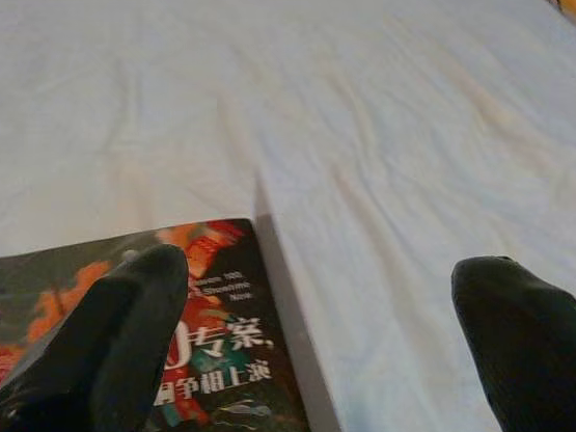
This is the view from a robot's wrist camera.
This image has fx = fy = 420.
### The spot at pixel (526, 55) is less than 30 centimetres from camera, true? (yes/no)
no

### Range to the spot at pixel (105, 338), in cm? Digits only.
6.1

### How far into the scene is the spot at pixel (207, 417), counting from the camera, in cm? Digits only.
17.7

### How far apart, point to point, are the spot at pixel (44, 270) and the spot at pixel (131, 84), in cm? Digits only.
19.9

